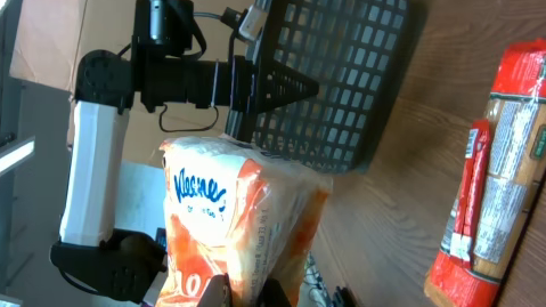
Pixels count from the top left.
Estimate how far from the lens the surface at (59, 118) is. Reply in plain English.
In this image, the depth of the surface at (59, 118) is roughly 3.346 m.

Estimate how far from the lens the surface at (258, 25) is. Reply in plain English.
In this image, the depth of the surface at (258, 25) is roughly 0.467 m.

Estimate how far from the lens the surface at (458, 107) is. Reply in plain English.
In this image, the depth of the surface at (458, 107) is roughly 0.517 m.

Estimate how far from the lens the surface at (53, 201) is. Reply in plain English.
In this image, the depth of the surface at (53, 201) is roughly 3.474 m.

Estimate how far from the lens the surface at (198, 147) is. Reply in plain English.
In this image, the depth of the surface at (198, 147) is roughly 0.106 m.

Estimate how far from the lens the surface at (247, 215) is. Reply in plain English.
In this image, the depth of the surface at (247, 215) is roughly 0.087 m.

Could you estimate how far the surface at (180, 205) is from the camera? Reply in plain English.
The distance from the camera to the surface at (180, 205) is 0.105 m.

Calculate the distance from the surface at (53, 201) to the surface at (59, 118). Reply in plain English.
The segment joining the surface at (53, 201) and the surface at (59, 118) has a length of 0.827 m.

